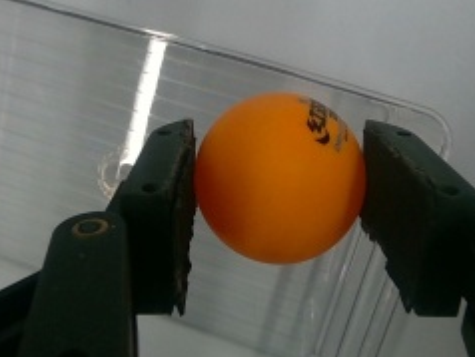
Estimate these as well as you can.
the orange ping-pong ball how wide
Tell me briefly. About 3.4 centimeters across.
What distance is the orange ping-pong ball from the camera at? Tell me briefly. About 8.0 centimeters.
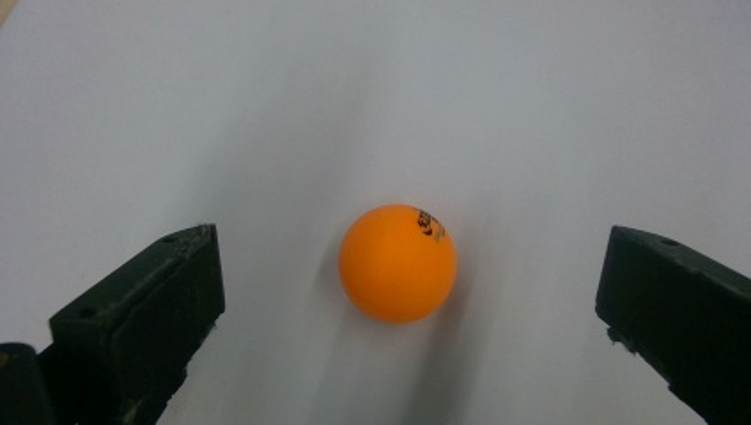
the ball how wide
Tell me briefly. About 3.9 centimeters across.
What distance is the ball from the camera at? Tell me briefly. About 12.2 centimeters.
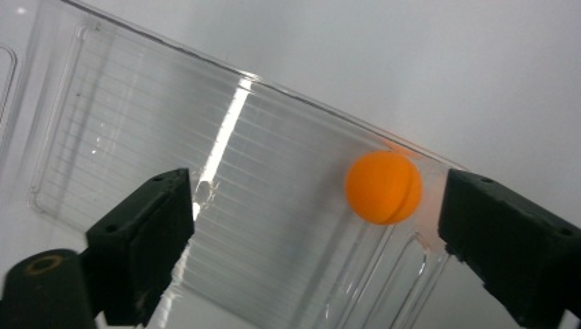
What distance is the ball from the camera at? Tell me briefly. About 15.2 centimeters.
